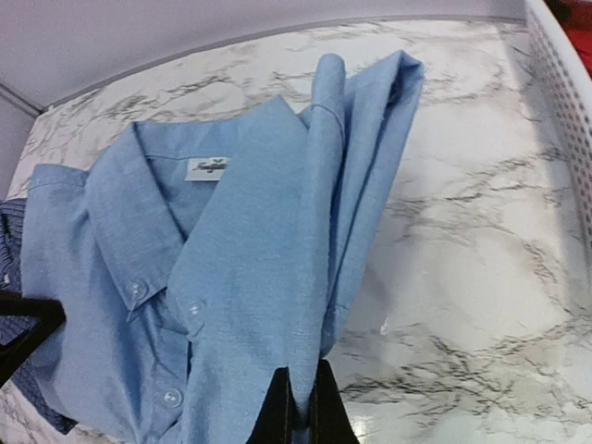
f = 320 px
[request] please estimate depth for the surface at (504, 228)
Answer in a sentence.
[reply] In camera coordinates, the surface at (504, 228) has a depth of 21.0cm.
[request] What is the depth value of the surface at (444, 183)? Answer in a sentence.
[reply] The estimated depth of the surface at (444, 183) from the camera is 23.8cm.
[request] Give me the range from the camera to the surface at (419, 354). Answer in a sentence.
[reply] The estimated depth of the surface at (419, 354) from the camera is 20.5cm.
